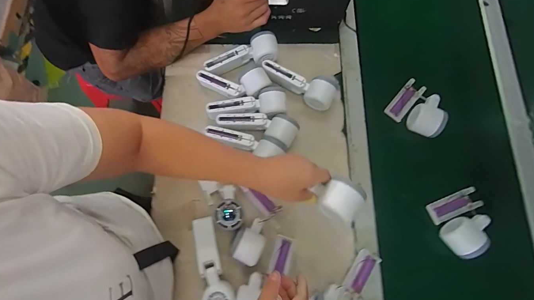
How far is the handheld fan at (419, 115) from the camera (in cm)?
61.5
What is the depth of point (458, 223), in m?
0.53
